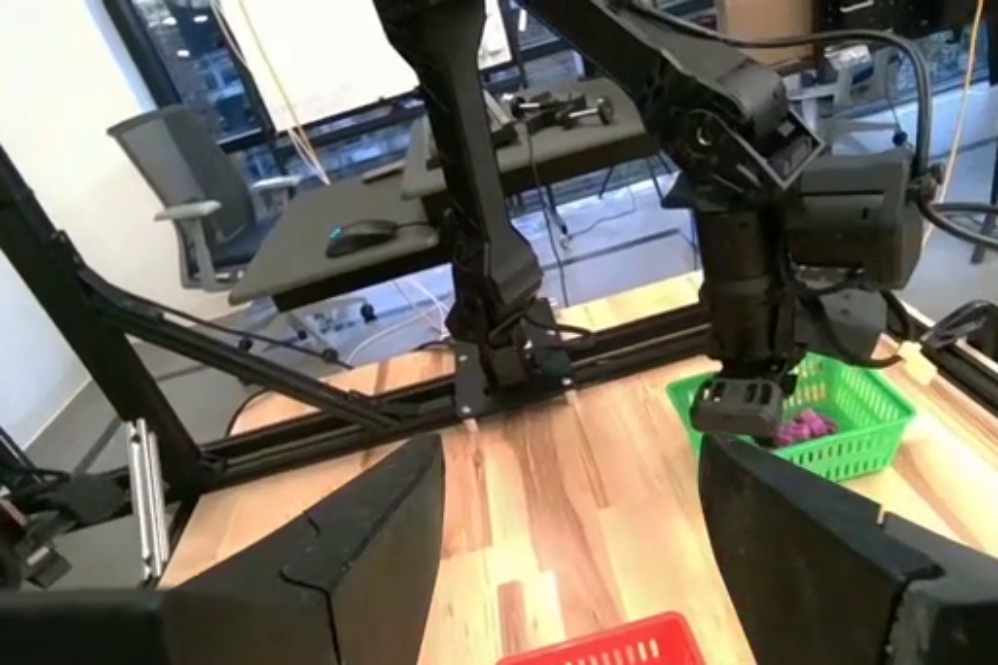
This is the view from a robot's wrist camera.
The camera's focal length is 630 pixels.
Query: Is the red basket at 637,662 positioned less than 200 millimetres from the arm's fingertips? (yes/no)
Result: no
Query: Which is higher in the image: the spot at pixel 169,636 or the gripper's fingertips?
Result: the gripper's fingertips
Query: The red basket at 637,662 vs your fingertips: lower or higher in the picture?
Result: lower
